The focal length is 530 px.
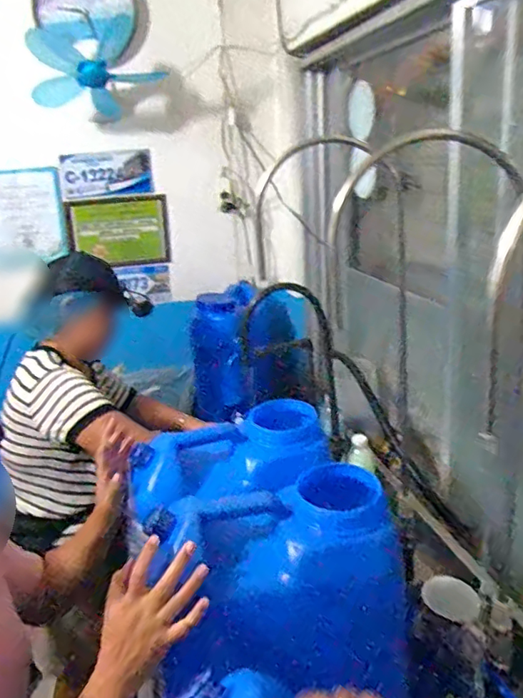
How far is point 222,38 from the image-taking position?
151.9 cm

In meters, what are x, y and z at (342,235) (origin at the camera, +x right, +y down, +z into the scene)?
(0.256, -0.366, 1.719)

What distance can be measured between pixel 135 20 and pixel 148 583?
4.882 ft

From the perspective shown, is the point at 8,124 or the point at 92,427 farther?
the point at 8,124

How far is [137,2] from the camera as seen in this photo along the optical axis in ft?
4.689

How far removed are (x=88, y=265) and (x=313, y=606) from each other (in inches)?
35.95

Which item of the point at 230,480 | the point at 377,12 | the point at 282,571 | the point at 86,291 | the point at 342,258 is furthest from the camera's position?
the point at 342,258

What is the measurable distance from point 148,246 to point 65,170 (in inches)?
13.88

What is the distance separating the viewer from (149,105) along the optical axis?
5.100ft

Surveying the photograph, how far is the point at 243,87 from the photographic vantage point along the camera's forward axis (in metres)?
1.603

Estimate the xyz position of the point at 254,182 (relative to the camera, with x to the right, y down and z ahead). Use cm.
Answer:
(-2.7, -54.7, 171.1)

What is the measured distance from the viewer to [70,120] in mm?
1424

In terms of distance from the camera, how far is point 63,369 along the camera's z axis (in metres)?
1.122

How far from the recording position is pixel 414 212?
1.661m

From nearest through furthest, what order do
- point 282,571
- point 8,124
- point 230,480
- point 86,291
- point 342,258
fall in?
point 282,571, point 230,480, point 86,291, point 8,124, point 342,258

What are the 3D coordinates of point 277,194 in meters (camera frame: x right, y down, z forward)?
(0.046, -0.495, 1.680)

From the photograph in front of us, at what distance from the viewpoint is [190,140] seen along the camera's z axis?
162.8 centimetres

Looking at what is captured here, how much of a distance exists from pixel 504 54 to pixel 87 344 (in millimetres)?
1103

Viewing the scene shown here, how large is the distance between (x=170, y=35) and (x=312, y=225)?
28.33 inches

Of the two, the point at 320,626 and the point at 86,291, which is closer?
the point at 320,626

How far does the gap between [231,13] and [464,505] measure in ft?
4.767

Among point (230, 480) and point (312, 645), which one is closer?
point (312, 645)

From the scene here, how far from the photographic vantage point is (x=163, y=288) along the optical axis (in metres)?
1.777
